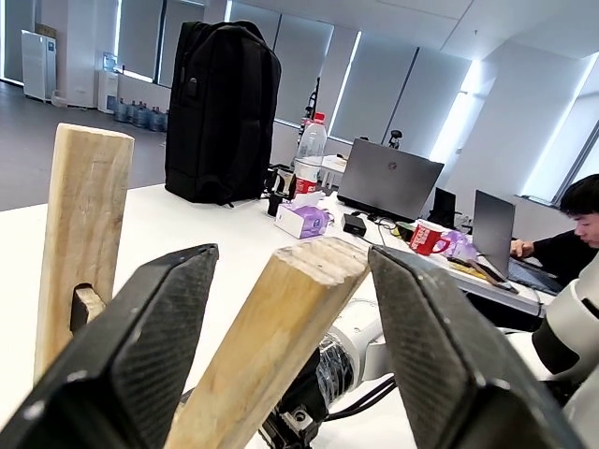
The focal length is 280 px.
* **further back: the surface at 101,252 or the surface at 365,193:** surface at 365,193
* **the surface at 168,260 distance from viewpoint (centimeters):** 7.6
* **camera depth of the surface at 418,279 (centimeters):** 6.8
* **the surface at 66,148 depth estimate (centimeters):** 14.0
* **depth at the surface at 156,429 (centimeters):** 6.3
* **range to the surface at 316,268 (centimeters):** 11.2
